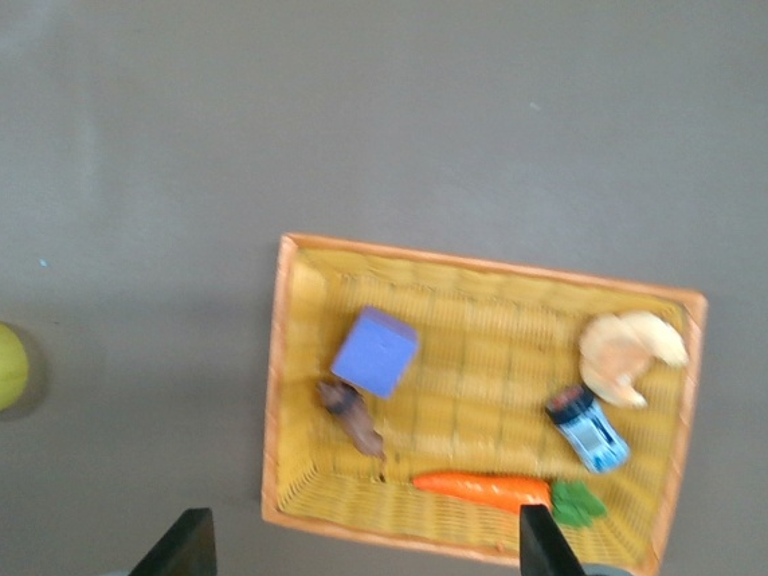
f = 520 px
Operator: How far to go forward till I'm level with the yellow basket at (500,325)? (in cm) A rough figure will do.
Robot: 38
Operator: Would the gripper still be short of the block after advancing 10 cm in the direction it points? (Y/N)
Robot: Y
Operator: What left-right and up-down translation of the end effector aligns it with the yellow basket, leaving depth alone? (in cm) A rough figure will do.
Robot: right 11; up 2
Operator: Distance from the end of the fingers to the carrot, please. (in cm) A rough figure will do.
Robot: 40
